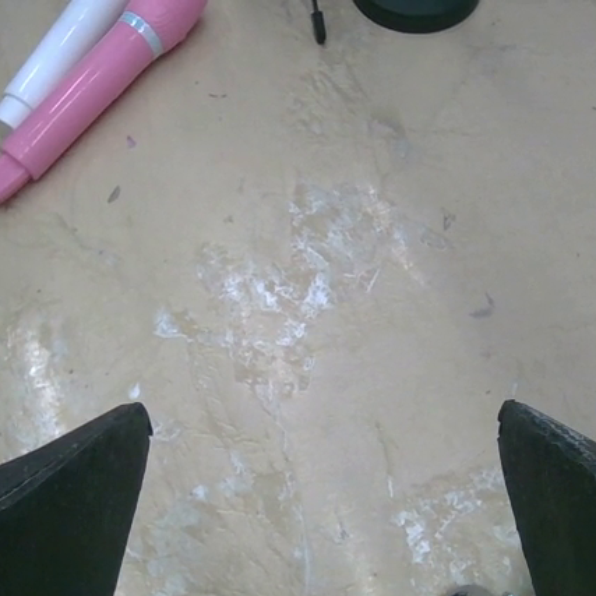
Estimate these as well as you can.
1. Compute the distance along the gripper's forward axis from the finger tips to the pink microphone at column 91, row 91. Tell me briefly.
Roughly 34.7 cm ahead of the tips.
2. What left-right shift would put the TCP in line with the pink microphone at column 91, row 91? Tell me briefly.
16.7 cm left to line up with the pink microphone at column 91, row 91.
